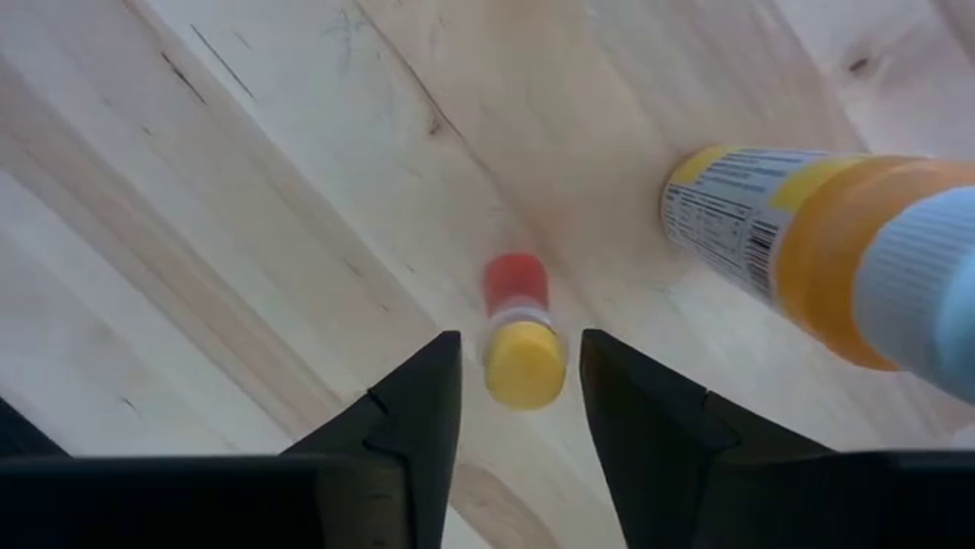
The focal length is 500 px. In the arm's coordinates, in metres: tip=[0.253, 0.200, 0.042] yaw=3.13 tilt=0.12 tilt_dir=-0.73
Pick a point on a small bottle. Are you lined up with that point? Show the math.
Small bottle: pixel (520, 351)
Going straight down, the gripper lands at: (533, 357)
Gap right in the picture ≈ -0.003 m
Gap up in the picture ≈ 0.007 m
Picture right, in the arm's axes = (cos(yaw), sin(yaw)) = (cos(3.13), sin(3.13)) = (-1.000, 0.012)
Picture up, in the arm's axes = (-sin(yaw), cos(yaw)) = (-0.012, -1.000)
Move = gap right × picture right + gap up × picture up = -0.003 × (-1.000, 0.012) + 0.007 × (-0.012, -1.000) = (0.003, -0.007) m
Goal = tip + move = (0.253, 0.200) + (0.003, -0.007) = (0.256, 0.193) m
Length of the move = √(0.003² + (-0.007)²) = 0.008 m
Lined up (within 0.02 m)? 0.008 < 0.02, so yes
